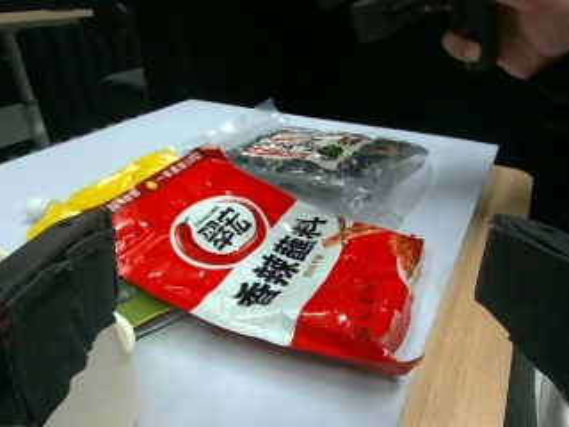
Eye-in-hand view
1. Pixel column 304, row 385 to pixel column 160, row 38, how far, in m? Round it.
1.50 meters
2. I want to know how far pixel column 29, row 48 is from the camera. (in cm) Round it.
186 centimeters
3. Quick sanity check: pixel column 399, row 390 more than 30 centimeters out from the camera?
No
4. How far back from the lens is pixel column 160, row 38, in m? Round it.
1.41 meters
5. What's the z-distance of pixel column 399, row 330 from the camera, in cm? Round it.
21 centimeters
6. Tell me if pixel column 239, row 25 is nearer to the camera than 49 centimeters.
No
